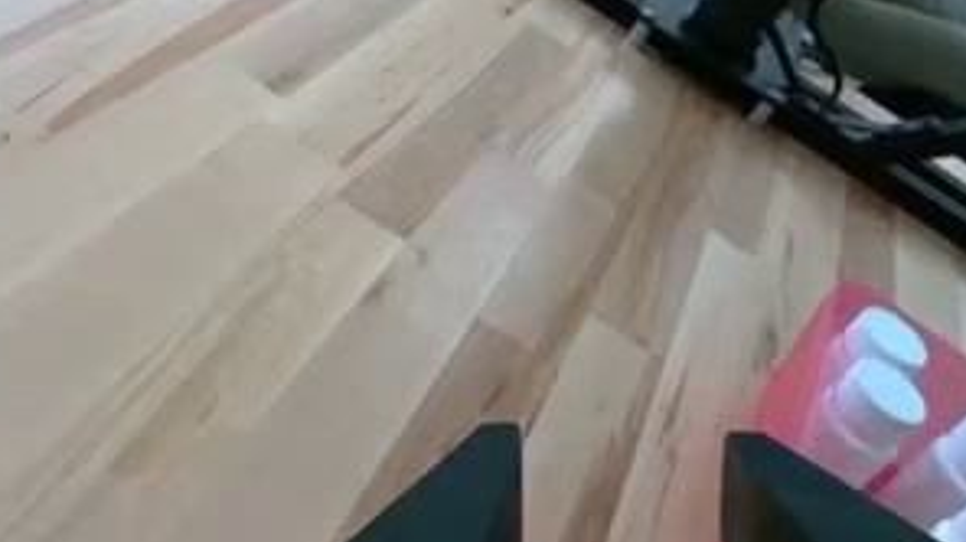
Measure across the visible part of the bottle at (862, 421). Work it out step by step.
Actual size ≈ 3.5 cm
Edges: (826, 392), (895, 448)
Apparent size = √((895 - 826)² + (448 - 392)²) = 89 px
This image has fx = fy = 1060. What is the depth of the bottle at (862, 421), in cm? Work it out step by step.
Distance = focal length × actual size / apparent size = 1060 × 3.5 / 89 = 41.7 cm
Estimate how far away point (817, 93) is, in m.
0.817
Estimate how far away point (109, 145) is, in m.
0.427
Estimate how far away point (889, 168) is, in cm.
79.8
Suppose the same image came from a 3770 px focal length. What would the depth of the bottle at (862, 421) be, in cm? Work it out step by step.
Distance = focal length × actual size / apparent size = 3770 × 3.5 / 89 = 148.3 cm
